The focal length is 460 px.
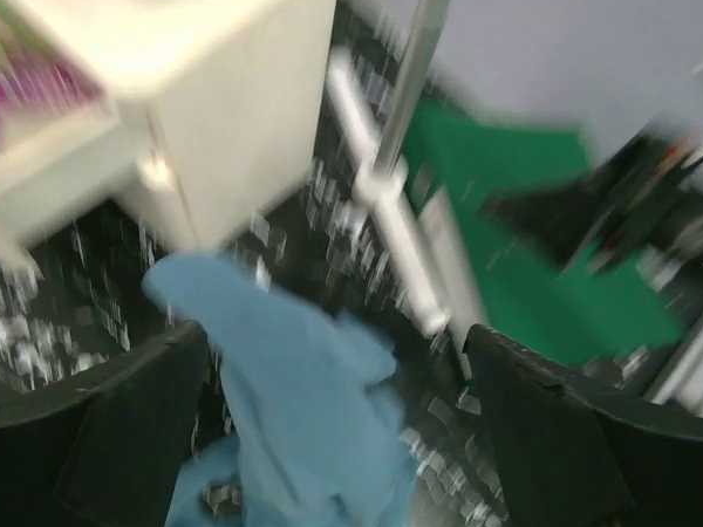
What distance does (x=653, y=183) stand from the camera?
27.2 cm

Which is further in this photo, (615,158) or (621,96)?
(621,96)

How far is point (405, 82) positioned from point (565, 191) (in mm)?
167

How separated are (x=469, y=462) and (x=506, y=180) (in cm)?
30.7

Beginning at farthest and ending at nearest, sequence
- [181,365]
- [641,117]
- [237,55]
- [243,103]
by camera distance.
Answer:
[641,117] → [243,103] → [237,55] → [181,365]

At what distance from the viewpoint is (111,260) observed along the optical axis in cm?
46.9

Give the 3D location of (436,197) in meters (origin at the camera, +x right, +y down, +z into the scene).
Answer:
(0.090, -0.070, 0.490)

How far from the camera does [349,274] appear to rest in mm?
509

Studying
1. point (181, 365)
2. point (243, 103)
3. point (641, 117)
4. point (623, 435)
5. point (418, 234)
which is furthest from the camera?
point (641, 117)

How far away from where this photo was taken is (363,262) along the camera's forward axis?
1.697 ft

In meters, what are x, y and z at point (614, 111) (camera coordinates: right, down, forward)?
(0.342, -0.197, 0.597)

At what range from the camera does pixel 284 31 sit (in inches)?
12.65

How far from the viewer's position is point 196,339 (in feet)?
0.44

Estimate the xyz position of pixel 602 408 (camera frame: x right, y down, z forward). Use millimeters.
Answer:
(44, 25, 79)

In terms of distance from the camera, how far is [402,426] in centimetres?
45.6

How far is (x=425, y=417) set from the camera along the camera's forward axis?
0.46 m

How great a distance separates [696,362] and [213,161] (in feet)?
1.91

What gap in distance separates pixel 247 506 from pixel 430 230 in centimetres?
32.4

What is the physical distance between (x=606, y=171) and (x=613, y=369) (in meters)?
0.34

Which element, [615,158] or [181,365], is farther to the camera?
[615,158]

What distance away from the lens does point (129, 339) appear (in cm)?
44.2

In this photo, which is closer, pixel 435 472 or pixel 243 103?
pixel 243 103

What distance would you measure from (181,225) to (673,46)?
0.56m
